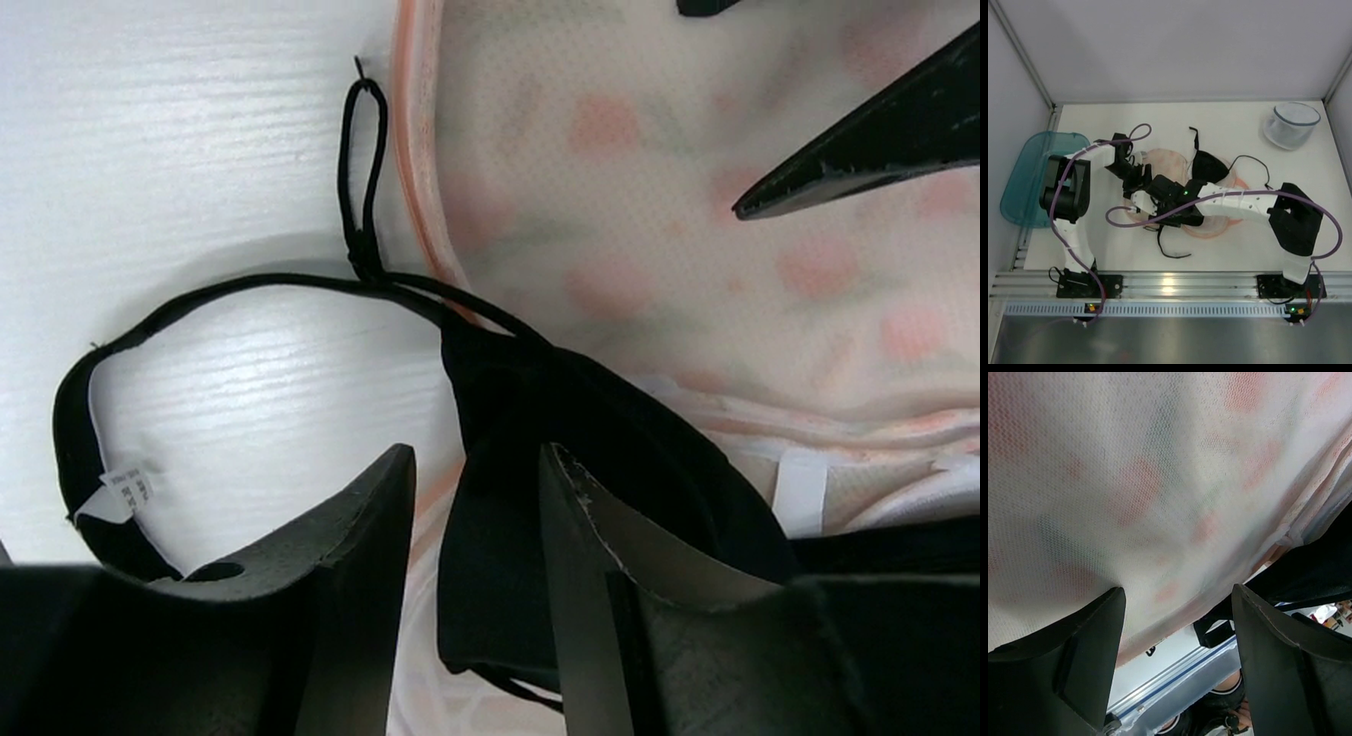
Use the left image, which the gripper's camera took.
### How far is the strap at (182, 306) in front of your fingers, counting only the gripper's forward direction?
About 45 mm

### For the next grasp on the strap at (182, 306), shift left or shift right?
Left

